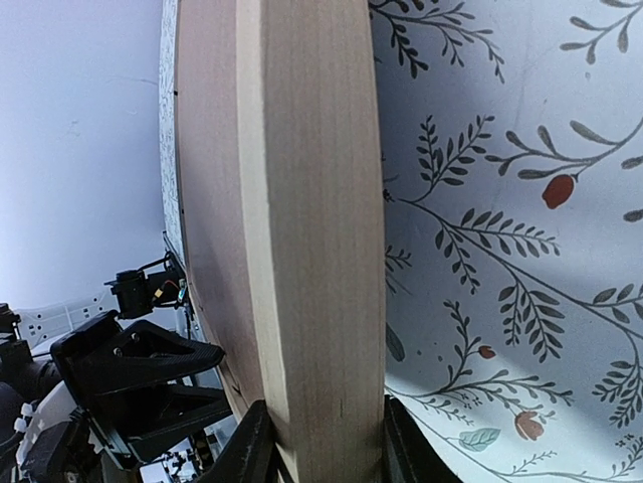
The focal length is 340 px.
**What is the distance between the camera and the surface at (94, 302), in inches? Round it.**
I'd say 19in.

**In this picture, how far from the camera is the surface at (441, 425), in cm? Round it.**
It's about 13cm away.

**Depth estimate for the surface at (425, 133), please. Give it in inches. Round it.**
Approximately 5in.

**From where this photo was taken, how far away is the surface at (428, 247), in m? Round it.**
0.12m.

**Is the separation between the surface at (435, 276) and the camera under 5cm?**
no

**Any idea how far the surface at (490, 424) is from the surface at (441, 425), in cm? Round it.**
approx 3cm

